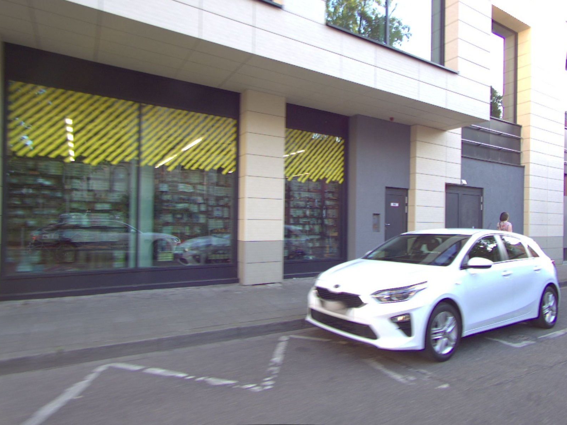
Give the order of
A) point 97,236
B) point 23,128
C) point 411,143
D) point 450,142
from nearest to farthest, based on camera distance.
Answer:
point 23,128, point 411,143, point 450,142, point 97,236

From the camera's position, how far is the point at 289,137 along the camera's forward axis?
316 inches

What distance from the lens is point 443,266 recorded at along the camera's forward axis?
414 centimetres

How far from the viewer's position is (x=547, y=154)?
1343 cm

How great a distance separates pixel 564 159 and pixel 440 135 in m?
8.57

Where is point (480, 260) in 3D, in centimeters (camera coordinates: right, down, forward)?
(234, 54, 415)

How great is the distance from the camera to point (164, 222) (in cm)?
1836

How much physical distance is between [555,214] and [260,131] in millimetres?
13032

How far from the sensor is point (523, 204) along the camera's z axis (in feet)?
41.3

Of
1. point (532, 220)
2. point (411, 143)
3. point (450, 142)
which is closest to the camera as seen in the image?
point (411, 143)

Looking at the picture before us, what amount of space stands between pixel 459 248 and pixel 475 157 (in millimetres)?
8191

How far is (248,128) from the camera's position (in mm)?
7127

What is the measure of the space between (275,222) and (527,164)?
10.5m

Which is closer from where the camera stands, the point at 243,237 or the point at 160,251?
the point at 243,237

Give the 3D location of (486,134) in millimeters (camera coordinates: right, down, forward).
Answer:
(6841, -2540, 11787)

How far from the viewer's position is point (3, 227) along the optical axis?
17.8ft

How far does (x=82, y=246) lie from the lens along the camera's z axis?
11.5m

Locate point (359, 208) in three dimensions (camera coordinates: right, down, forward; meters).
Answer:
(1.91, -0.11, 8.73)

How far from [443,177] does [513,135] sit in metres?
4.71

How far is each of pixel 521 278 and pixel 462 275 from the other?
1.42m

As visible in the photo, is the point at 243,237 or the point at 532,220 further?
the point at 532,220

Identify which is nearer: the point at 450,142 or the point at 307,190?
the point at 450,142

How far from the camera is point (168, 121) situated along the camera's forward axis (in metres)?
6.63
